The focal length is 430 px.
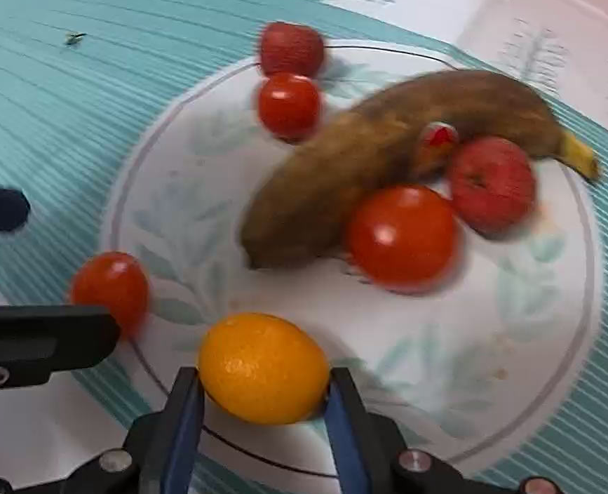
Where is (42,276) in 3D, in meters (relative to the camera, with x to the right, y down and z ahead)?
(-0.106, 0.011, 0.152)

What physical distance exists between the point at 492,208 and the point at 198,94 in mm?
141

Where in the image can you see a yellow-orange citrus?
(263, 368)

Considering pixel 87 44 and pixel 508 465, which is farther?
pixel 87 44

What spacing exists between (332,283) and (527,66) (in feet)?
0.543

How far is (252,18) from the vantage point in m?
0.221

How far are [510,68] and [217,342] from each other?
7.77 inches

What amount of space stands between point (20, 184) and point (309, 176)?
147 mm

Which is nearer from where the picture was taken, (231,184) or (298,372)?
(298,372)

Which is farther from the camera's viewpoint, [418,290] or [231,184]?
[231,184]

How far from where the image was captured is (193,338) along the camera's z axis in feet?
0.452

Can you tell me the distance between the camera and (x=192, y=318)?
0.463ft

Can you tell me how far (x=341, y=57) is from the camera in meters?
0.199

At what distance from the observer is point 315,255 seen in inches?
5.49

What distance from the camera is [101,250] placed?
0.510 ft

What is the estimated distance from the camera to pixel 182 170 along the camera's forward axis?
0.171 m

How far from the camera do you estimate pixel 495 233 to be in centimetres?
15.0

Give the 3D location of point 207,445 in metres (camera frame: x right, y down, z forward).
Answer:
(-0.029, 0.062, 0.121)
